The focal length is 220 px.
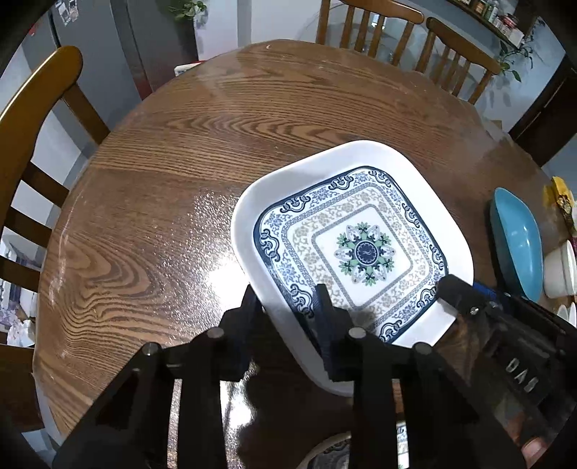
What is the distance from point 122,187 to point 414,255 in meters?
0.233

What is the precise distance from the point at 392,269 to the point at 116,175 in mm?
233

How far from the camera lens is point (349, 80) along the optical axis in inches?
8.91

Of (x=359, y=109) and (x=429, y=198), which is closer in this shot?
(x=429, y=198)

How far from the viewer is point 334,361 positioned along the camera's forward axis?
2.60 inches

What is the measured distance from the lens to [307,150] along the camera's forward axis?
0.171 meters

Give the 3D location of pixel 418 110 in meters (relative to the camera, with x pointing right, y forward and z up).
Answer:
(0.171, 0.223, 0.166)

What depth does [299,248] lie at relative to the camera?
12.9cm

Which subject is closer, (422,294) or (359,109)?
(422,294)

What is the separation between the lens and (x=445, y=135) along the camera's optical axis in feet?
0.695

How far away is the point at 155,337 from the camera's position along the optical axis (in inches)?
4.31

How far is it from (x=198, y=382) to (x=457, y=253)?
0.168m

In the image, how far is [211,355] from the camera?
62 mm

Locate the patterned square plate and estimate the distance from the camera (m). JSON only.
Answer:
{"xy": [355, 245], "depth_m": 0.131}

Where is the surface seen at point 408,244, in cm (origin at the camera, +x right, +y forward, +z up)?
(8.0, 13.5, -0.6)

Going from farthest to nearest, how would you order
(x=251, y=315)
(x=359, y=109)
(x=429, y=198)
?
(x=359, y=109), (x=429, y=198), (x=251, y=315)

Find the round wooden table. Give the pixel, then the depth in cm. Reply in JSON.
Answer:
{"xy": [162, 188], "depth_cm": 14.7}

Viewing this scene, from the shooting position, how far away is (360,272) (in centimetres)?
12.7

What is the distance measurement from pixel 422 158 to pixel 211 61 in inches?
11.71
